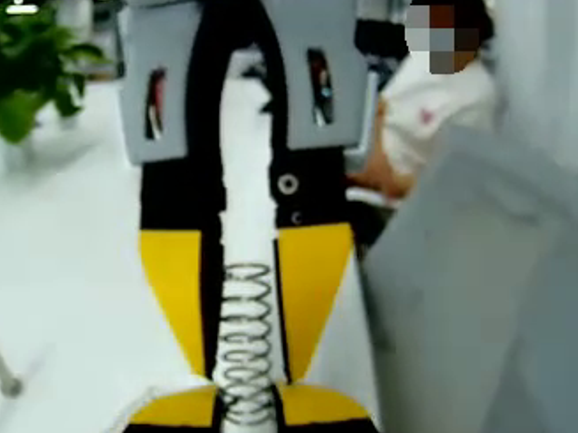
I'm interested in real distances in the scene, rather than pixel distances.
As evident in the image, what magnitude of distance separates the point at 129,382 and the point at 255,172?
1.255 feet

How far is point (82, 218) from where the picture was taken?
1.270ft

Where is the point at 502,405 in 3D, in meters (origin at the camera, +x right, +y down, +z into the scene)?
(0.120, 0.101, 0.162)

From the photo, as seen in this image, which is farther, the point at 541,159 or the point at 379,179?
the point at 379,179

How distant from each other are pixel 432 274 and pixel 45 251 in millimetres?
354

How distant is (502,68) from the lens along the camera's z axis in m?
1.60

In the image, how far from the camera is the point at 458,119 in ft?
2.77

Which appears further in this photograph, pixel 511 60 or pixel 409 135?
pixel 511 60

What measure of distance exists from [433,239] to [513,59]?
1.79 m

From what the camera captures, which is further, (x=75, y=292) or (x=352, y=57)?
(x=75, y=292)

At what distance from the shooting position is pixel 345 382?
0.727 feet

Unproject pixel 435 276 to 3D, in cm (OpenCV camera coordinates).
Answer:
(10.6, 4.3, 25.4)

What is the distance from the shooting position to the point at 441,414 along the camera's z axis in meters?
0.19

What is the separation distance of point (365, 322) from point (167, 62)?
9.05 inches

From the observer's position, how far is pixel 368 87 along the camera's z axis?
10.9 centimetres

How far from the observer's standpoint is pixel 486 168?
246 mm

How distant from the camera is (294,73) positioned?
10.9 cm
